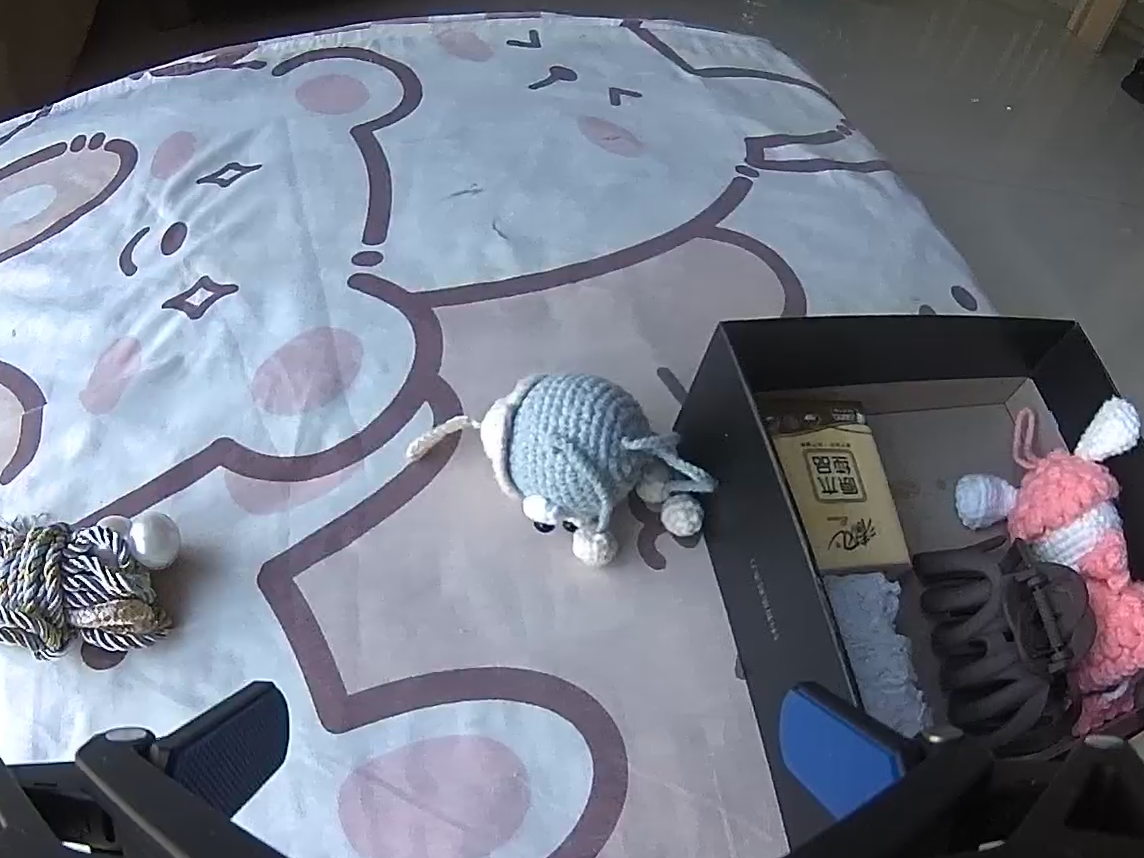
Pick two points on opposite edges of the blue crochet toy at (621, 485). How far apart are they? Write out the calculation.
True span: about 8.8 cm
Endpoints: (491, 406), (699, 533)
Span in pixels = sqrt((699 - 491)^2 + (533 - 406)^2) = 244 px
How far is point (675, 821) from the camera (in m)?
0.227
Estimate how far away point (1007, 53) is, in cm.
101.2
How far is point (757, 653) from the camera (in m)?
0.240
